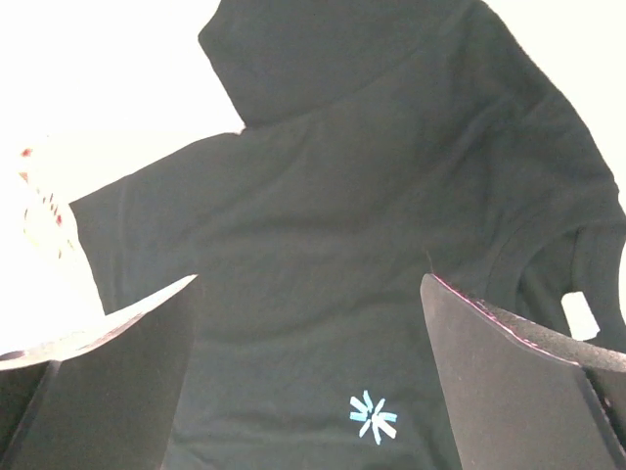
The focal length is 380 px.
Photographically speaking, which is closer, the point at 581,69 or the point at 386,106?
the point at 581,69

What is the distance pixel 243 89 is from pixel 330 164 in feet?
0.43

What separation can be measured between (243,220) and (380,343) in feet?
0.66

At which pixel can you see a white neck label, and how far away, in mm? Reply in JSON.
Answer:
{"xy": [580, 315], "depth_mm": 286}

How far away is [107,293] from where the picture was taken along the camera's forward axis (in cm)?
62.6

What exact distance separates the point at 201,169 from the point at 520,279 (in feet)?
1.17

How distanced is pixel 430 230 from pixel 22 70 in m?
0.53

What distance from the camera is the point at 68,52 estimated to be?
18.32 inches

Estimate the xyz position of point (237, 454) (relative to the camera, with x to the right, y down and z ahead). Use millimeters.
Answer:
(-107, 298, 527)

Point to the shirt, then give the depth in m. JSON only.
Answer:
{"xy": [371, 216], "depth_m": 0.354}

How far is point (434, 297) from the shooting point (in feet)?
0.45

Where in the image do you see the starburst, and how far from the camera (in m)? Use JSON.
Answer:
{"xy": [373, 418], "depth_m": 0.395}

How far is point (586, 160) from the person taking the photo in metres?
0.27

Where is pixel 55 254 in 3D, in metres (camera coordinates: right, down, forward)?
(-0.426, 0.023, 0.621)

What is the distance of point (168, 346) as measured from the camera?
0.385 ft

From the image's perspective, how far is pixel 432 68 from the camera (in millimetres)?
304

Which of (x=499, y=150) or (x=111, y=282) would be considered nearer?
(x=499, y=150)

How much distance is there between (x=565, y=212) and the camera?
27.7 centimetres

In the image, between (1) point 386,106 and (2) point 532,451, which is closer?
(2) point 532,451

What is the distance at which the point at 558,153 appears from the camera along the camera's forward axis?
272mm
